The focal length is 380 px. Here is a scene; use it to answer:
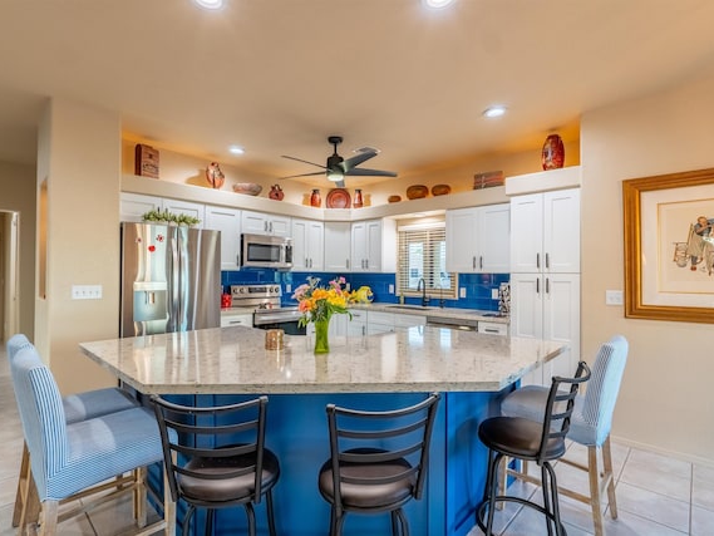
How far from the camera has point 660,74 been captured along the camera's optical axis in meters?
2.60

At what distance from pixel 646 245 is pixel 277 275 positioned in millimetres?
4215

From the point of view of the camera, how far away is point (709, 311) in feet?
8.75

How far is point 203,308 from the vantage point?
383cm

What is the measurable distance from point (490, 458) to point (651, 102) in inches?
113

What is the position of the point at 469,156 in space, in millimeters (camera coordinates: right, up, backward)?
(1312, 1299, -4456)

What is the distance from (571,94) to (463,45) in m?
1.16

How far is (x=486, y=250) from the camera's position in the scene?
419 cm

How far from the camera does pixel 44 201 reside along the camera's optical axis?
3353mm

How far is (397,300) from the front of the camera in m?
5.53

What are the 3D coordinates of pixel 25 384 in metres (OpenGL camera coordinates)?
(-1.17, -0.41, -1.34)

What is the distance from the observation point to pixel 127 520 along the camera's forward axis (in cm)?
205

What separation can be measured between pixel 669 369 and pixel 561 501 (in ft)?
4.55

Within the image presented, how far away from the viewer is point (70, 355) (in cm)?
308

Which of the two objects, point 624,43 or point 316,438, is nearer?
point 316,438

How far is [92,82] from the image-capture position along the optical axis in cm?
274

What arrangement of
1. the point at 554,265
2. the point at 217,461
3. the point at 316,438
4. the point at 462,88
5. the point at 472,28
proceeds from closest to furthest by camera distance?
the point at 217,461, the point at 316,438, the point at 472,28, the point at 462,88, the point at 554,265

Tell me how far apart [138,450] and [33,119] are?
3518mm

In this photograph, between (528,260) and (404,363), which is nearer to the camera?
(404,363)

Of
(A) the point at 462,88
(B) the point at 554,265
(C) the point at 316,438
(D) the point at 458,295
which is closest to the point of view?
(C) the point at 316,438

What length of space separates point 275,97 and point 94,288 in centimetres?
216

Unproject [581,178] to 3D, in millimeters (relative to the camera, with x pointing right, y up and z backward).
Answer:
(1905, 756, -3256)

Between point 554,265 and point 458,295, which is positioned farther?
point 458,295
